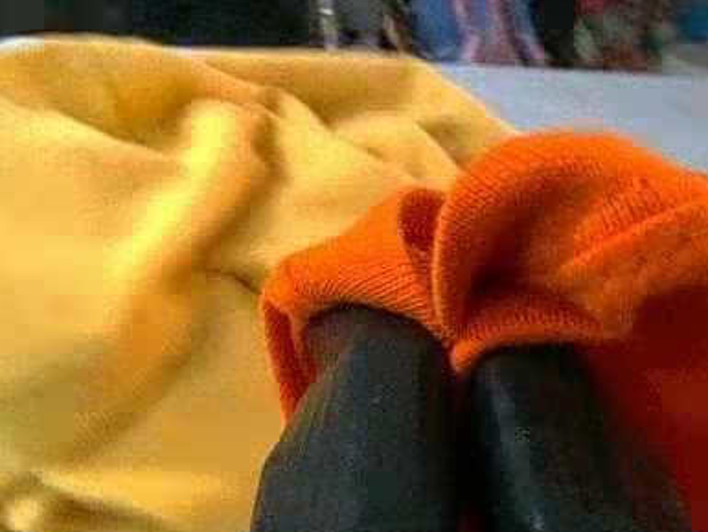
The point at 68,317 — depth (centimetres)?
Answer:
17.1 centimetres
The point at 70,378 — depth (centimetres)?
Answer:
16.9 centimetres
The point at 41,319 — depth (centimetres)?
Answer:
17.1 centimetres
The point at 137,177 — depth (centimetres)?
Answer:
20.1 centimetres
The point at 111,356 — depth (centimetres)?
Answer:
16.9 centimetres
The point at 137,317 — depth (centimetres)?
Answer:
17.4 centimetres
